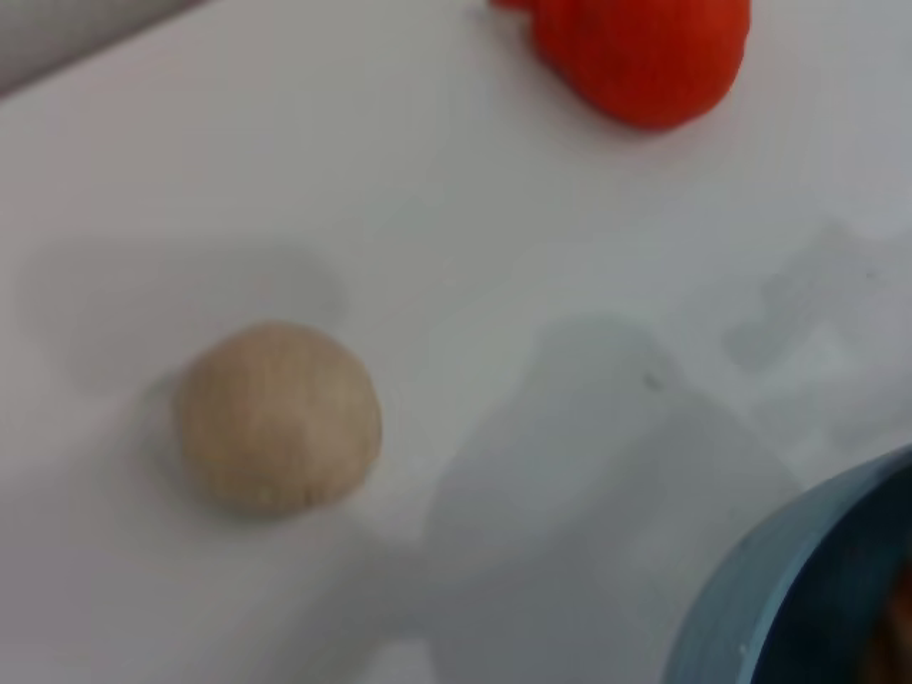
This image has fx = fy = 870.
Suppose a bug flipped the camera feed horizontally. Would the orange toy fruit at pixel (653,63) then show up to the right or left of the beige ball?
Left.
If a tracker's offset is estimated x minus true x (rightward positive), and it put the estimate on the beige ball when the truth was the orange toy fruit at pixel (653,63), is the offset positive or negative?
Negative.
